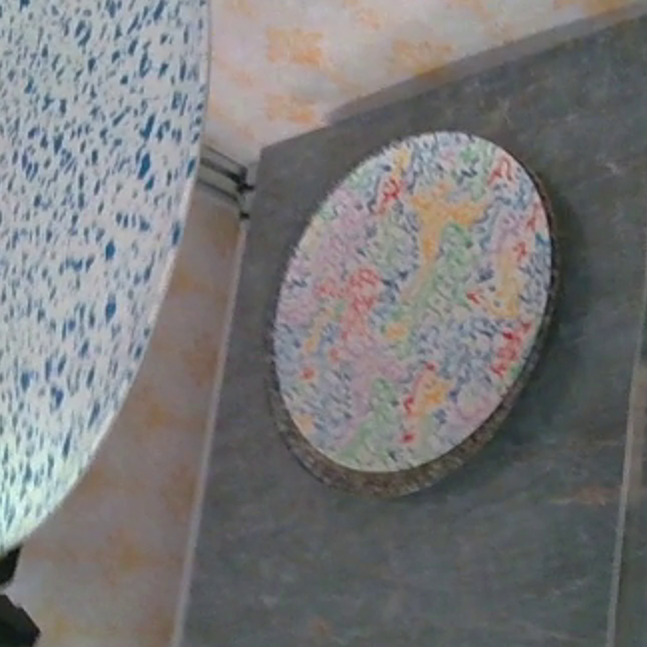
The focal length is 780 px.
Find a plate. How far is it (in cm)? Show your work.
Position in the image: (418, 294)
Edge pixels: (349, 488), (472, 136)
Span in the image = √((472 − 349)² + (488 − 136)²) = 373 px
Physical span ≈ 26.2 cm
Depth = focal length × physical span ÷ span in the image = 780 × 26.2 ÷ 373 = 54.8 cm
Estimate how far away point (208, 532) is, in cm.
71.6
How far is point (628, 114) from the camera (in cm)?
48.8
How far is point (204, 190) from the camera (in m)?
0.814
